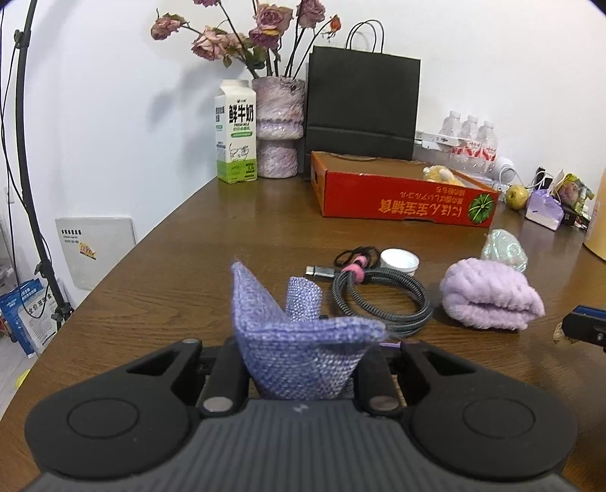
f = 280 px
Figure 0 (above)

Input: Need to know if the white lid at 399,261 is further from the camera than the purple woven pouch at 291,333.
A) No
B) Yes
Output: B
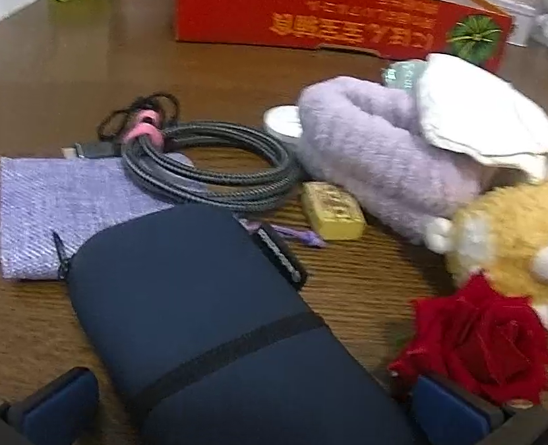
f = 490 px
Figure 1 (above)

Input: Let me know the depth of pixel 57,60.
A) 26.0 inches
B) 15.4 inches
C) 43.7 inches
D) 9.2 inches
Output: B
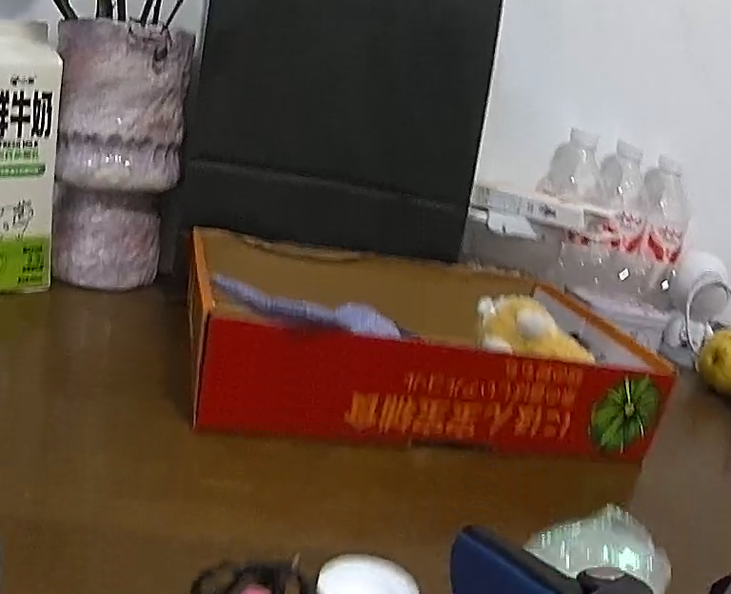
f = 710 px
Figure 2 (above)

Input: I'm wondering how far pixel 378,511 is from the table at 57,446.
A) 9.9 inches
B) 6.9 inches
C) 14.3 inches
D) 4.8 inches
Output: B
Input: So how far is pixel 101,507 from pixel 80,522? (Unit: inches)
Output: 0.6 inches.
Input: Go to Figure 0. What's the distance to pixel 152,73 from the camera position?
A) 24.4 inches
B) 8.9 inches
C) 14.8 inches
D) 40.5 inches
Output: A
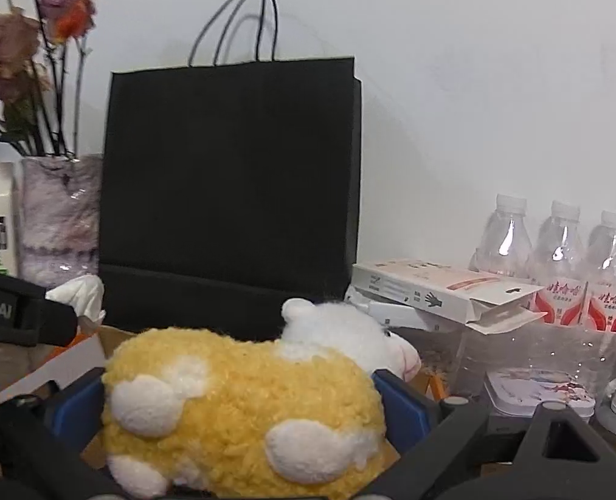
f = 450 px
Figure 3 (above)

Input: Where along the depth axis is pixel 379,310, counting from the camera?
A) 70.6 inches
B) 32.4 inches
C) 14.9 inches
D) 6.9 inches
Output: C
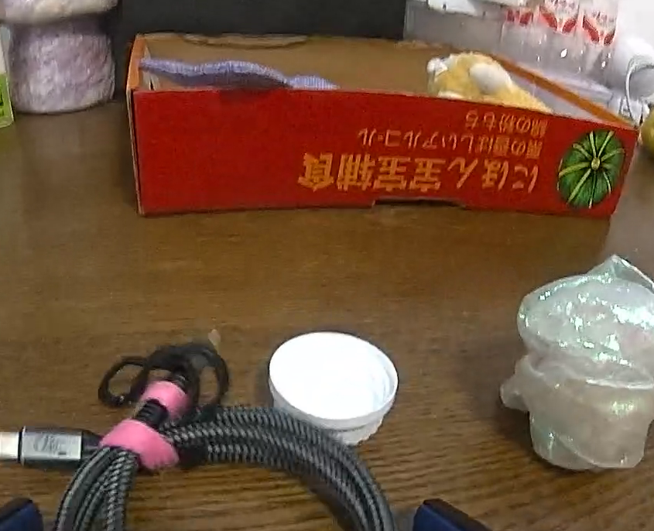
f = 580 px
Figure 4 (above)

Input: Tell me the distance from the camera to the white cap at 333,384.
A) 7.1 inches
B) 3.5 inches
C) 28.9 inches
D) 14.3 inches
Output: A
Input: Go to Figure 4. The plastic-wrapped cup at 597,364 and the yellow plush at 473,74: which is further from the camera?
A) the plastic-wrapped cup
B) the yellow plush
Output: B
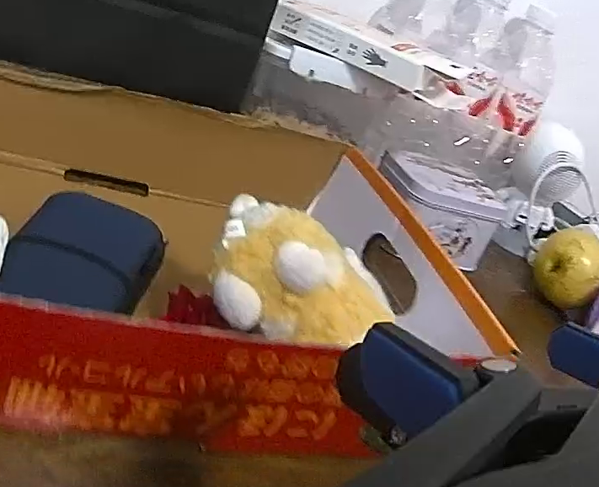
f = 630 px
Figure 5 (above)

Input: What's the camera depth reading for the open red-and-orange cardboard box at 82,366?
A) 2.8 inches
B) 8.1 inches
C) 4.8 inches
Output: B
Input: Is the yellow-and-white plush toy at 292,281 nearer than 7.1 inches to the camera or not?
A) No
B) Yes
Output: A
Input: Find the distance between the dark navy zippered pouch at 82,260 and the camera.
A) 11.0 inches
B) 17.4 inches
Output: A
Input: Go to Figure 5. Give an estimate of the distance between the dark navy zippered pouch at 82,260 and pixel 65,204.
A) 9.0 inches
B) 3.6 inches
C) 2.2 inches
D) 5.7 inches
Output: C
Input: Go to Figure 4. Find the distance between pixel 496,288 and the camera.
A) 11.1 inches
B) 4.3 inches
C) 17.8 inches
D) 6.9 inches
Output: A
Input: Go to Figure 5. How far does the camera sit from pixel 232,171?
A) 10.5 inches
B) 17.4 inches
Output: B
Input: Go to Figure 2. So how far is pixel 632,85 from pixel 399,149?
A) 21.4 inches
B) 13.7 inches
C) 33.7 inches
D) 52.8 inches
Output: B
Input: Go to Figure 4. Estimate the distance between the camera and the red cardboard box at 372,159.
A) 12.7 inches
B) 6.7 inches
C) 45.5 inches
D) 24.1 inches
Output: A
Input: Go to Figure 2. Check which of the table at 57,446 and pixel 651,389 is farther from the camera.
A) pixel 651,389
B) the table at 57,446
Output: A
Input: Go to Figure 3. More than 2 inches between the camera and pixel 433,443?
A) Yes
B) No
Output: A
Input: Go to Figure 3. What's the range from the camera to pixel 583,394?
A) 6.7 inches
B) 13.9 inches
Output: B
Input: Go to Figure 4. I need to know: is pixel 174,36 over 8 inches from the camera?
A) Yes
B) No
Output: A
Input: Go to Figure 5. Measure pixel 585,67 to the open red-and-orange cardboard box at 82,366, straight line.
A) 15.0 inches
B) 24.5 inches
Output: B
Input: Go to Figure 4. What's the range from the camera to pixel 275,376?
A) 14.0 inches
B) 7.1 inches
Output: B
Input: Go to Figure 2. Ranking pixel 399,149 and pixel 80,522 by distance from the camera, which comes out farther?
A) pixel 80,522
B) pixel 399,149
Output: B
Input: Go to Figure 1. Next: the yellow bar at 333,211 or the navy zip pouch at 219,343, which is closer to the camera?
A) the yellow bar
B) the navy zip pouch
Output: B
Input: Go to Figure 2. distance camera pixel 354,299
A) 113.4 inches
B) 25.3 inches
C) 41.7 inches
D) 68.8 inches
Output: B
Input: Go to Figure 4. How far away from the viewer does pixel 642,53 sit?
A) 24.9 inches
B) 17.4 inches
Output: A
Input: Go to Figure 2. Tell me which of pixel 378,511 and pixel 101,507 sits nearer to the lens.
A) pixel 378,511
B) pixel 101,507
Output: B
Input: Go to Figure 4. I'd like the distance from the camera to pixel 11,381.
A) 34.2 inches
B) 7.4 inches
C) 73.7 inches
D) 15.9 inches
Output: B
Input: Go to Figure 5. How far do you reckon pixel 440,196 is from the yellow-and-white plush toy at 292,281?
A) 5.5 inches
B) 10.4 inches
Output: B
